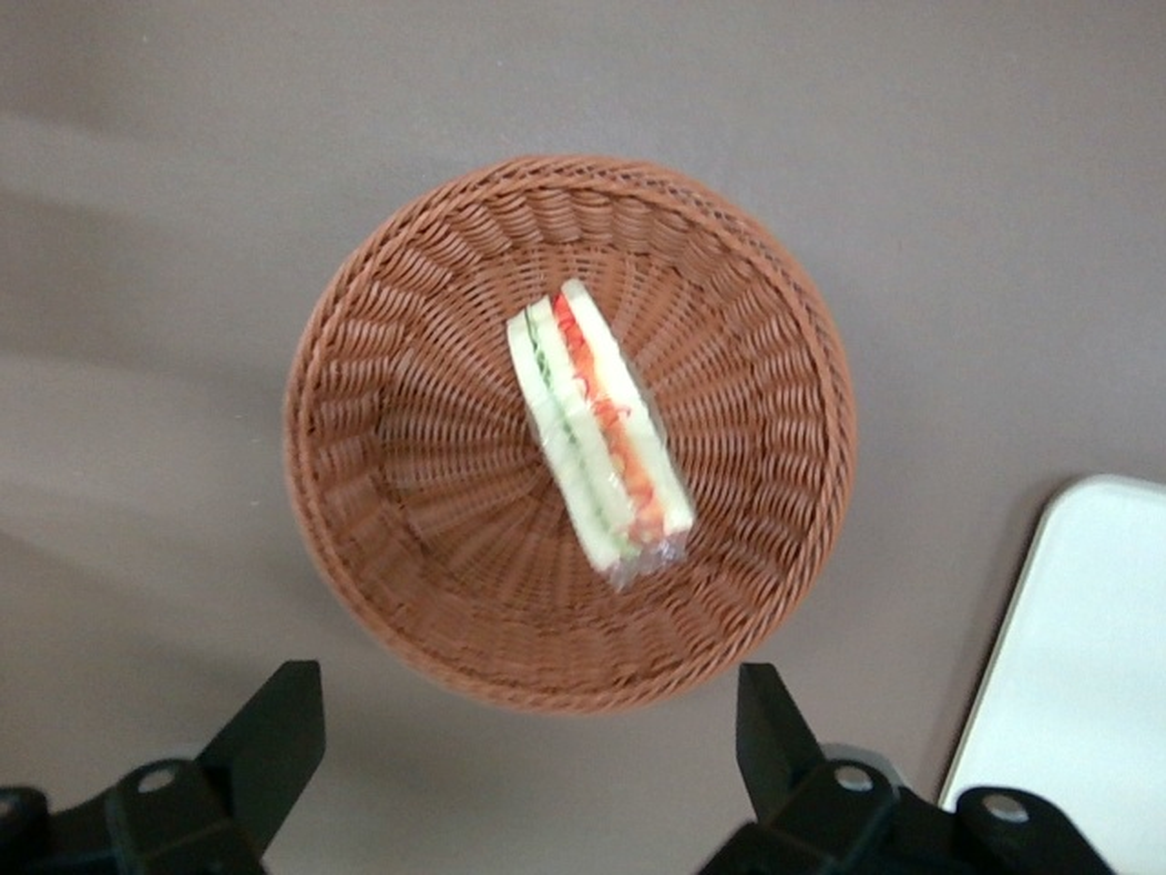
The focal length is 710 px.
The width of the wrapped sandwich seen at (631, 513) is fifty-one millimetres.
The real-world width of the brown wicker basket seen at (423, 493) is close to two hundred eighty-eight millimetres.
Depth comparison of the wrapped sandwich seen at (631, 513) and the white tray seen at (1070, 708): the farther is the white tray.
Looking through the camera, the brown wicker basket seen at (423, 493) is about four hundred eight millimetres away.
